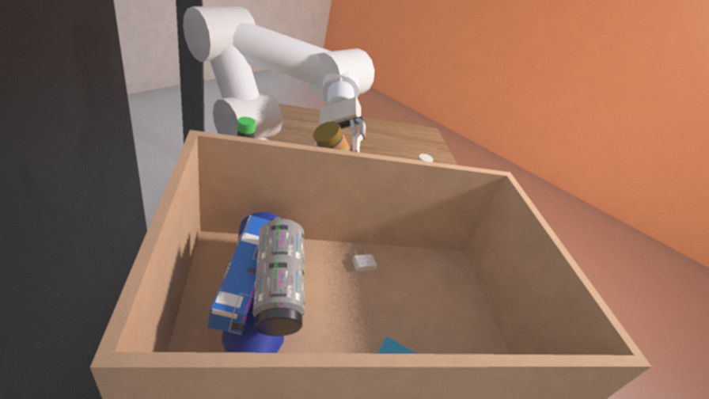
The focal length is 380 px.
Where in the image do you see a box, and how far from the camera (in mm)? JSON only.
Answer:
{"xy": [238, 283], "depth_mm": 521}

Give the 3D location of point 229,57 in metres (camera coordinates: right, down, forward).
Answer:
(-0.275, -0.311, 0.840)

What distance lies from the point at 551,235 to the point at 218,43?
2.455 feet

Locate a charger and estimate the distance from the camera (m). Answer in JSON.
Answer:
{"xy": [364, 262], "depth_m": 0.761}

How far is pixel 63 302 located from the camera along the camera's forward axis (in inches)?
36.64

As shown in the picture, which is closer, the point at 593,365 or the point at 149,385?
the point at 149,385

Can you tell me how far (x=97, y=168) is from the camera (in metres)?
1.038

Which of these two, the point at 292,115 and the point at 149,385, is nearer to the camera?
the point at 149,385

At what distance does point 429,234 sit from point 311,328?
33.5 cm

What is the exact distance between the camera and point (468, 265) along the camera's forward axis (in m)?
0.850

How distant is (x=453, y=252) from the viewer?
871mm

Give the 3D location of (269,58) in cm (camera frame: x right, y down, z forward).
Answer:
(-19.0, -31.6, 85.9)

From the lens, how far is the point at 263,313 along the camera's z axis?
472 millimetres

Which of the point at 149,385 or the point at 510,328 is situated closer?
the point at 149,385

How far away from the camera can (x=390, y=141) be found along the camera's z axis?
1223 mm

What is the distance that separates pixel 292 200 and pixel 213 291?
8.33 inches

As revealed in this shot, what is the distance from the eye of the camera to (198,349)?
57.3 cm

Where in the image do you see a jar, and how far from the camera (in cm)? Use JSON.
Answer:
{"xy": [279, 279], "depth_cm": 49.5}

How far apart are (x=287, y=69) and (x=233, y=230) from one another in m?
0.387

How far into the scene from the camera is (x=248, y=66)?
870 millimetres
